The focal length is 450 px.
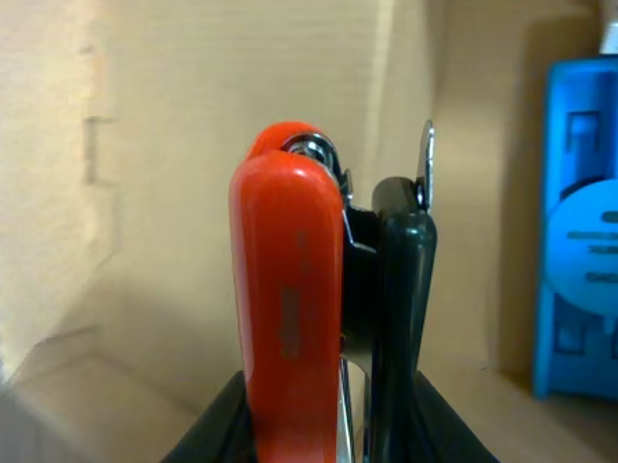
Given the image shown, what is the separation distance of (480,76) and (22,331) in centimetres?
22.5

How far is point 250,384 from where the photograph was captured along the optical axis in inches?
2.79

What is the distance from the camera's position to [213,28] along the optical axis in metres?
0.148

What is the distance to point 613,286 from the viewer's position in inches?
6.65

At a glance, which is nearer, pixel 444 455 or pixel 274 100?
pixel 444 455

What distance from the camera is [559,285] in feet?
0.580

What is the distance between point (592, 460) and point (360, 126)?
0.160 m

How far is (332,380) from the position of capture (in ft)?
0.229

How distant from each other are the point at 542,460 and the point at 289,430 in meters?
0.144

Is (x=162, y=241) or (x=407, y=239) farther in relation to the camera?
(x=162, y=241)

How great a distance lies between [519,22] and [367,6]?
109mm

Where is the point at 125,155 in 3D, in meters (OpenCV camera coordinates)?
(-0.074, -0.031, 0.184)

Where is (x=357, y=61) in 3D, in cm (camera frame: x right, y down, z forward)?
(1.3, -4.6, 12.0)

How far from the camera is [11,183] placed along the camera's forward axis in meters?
0.175

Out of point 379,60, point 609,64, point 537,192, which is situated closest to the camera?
point 379,60

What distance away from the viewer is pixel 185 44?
0.512 ft

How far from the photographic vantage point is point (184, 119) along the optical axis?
0.163m

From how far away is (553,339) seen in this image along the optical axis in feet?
0.614

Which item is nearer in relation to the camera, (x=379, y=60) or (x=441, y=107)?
(x=379, y=60)

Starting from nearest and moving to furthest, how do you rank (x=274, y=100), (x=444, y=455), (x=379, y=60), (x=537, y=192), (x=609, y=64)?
(x=444, y=455) → (x=379, y=60) → (x=274, y=100) → (x=609, y=64) → (x=537, y=192)

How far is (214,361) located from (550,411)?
150mm

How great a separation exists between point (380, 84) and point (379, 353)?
0.075m

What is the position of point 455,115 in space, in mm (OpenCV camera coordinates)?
(68, -54, 206)
